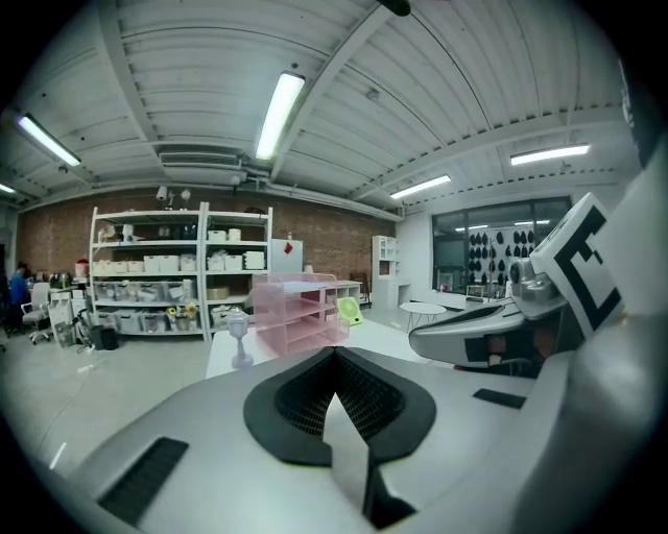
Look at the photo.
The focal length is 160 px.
How do the organizer seen at (x=296, y=312) and the spot at pixel (x=469, y=195) compare, which is closer to the camera?
Going with the organizer seen at (x=296, y=312).

Say the depth of the spot at pixel (x=411, y=245). (Unit: feet)
Somewhere near 14.2 ft.

Which has the larger depth value, the spot at pixel (x=418, y=236) or the spot at pixel (x=190, y=302)?
The spot at pixel (x=418, y=236) is the farther one.

is the camera less than 7 ft away from the spot at pixel (x=432, y=273)
(Y/N)
N.

Can you tell how far the spot at pixel (x=464, y=177) is from the camera? (Unit: feet)
Roughly 7.8 ft from the viewpoint.

Is the spot at pixel (x=379, y=211) out past 7 ft from the camera? (Y/N)
Y.

What's the length of the vector from the organizer seen at (x=296, y=312) to the spot at pixel (x=464, y=177)? (Unit: feet)
The distance is about 12.9 ft.

What's the spatial distance between the spot at pixel (x=411, y=245) and the spot at pixel (x=379, y=211)? (Unit: feet)
Roughly 4.8 ft in a straight line.

